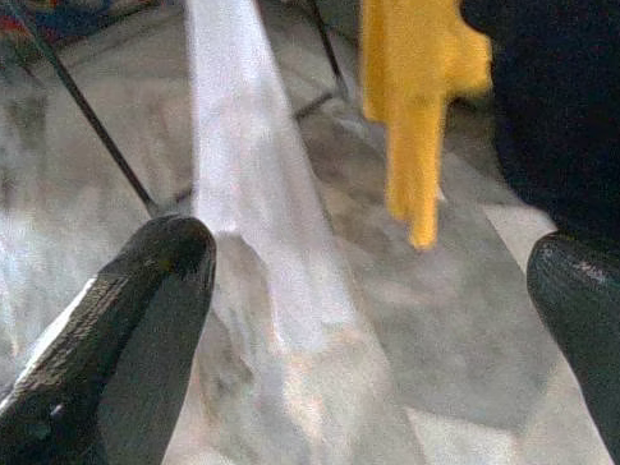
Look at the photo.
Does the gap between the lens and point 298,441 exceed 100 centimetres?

Nope.

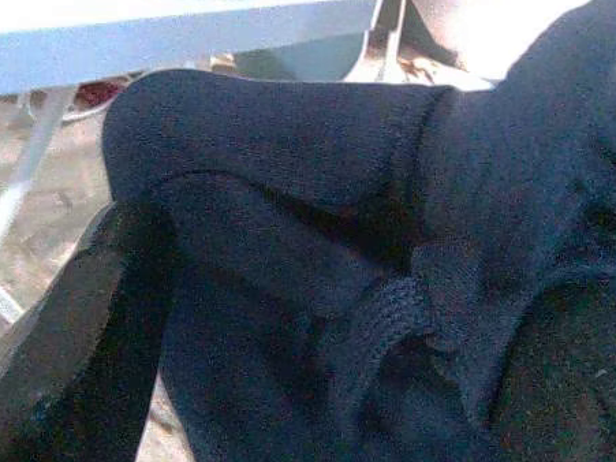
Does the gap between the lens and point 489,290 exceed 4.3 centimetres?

Yep.

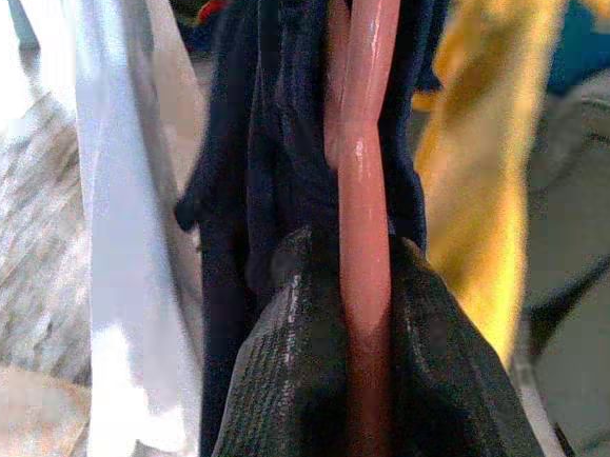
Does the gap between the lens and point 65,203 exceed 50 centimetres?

Yep.

